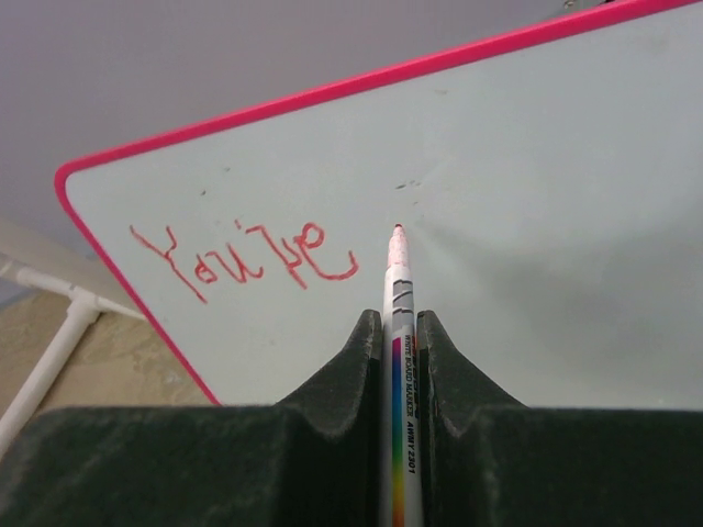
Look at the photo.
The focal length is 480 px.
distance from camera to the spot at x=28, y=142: 62 cm
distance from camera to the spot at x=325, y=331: 27 cm
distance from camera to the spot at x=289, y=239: 24 cm
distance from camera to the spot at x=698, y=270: 17 cm
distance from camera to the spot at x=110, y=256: 30 cm
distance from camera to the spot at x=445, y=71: 17 cm
